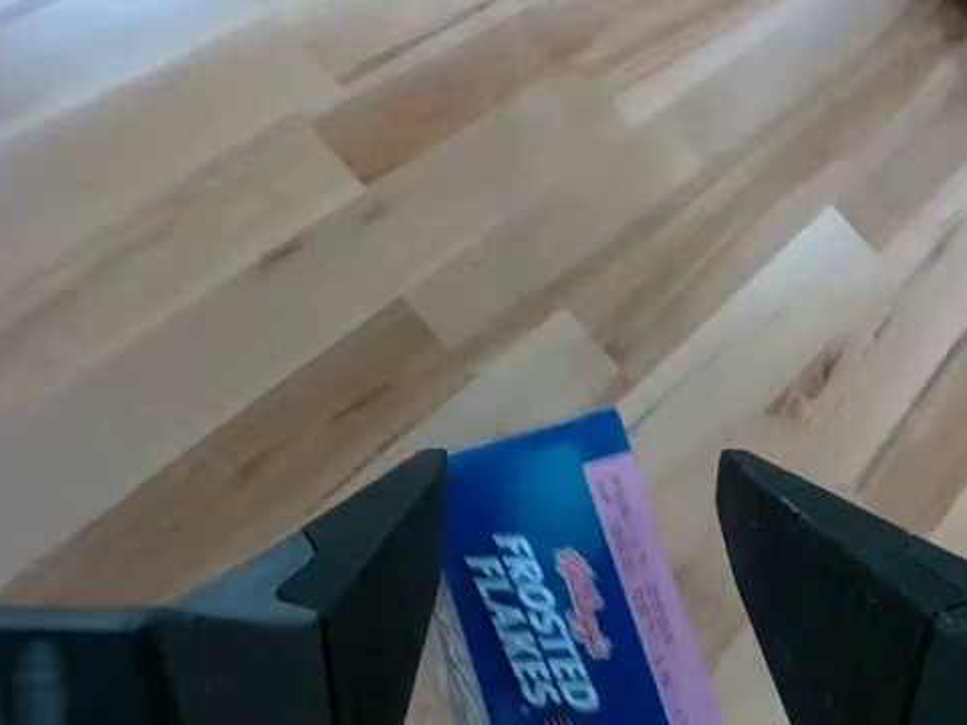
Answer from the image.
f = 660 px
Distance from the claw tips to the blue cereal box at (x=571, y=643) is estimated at 3 centimeters.
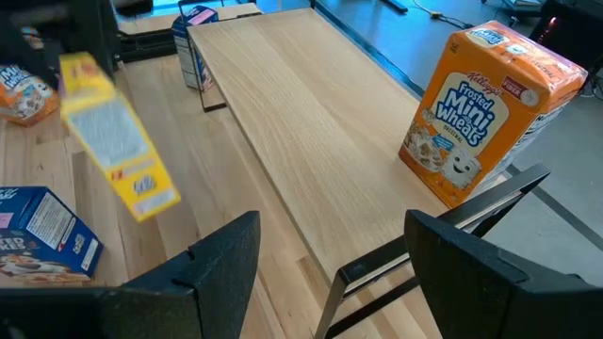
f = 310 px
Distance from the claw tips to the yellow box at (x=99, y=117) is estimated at 20 centimeters.
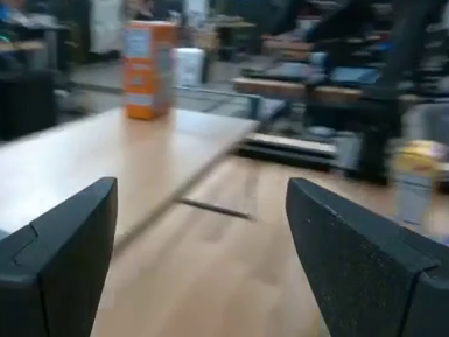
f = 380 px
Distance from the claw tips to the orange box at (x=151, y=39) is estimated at 38 centimeters.
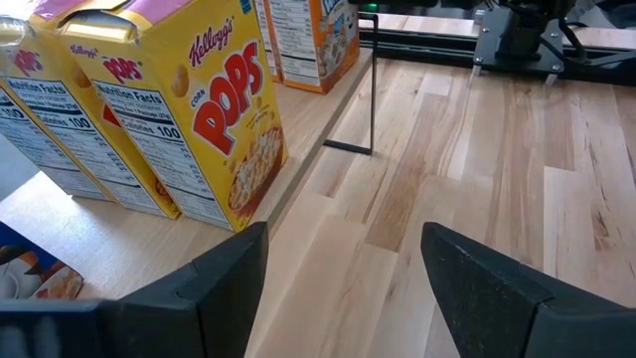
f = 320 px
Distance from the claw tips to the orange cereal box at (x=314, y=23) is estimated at 18 centimeters.
